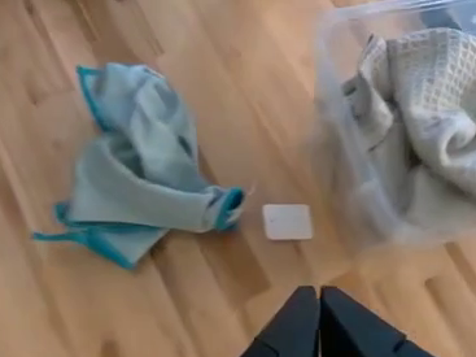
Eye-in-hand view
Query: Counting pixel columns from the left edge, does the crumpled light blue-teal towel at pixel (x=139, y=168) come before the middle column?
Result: yes
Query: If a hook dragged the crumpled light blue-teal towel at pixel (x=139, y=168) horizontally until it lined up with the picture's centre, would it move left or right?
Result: right
